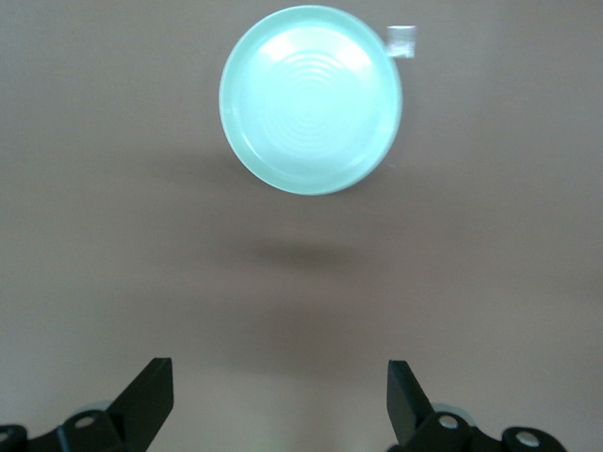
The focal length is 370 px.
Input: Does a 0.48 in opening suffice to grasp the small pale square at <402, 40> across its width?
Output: nope
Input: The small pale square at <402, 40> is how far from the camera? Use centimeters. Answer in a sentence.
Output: The camera sees the small pale square at <402, 40> at a depth of 36.5 cm.
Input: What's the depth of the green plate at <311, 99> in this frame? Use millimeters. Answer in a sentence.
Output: The green plate at <311, 99> lies at roughly 383 mm from the camera.
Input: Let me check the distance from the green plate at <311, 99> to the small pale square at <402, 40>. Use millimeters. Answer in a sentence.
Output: The green plate at <311, 99> and the small pale square at <402, 40> sit about 107 mm from each other.
